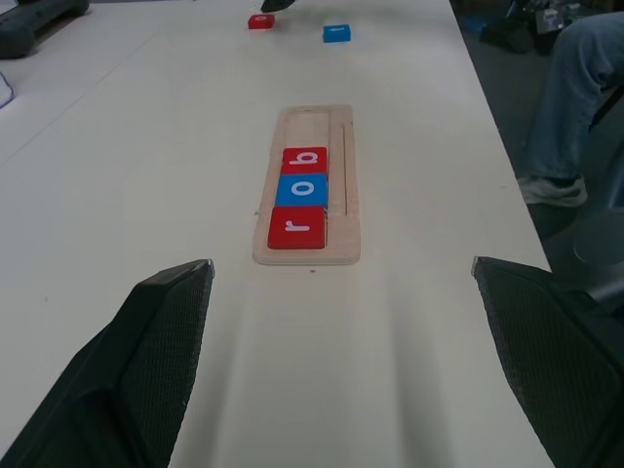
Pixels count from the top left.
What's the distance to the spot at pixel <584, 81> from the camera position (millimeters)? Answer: about 905 millimeters
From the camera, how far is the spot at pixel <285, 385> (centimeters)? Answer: about 16.4 centimeters
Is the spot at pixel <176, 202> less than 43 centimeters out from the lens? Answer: yep
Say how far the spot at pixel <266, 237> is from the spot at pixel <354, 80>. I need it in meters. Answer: about 0.202 meters
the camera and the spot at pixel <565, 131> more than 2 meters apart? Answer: nope
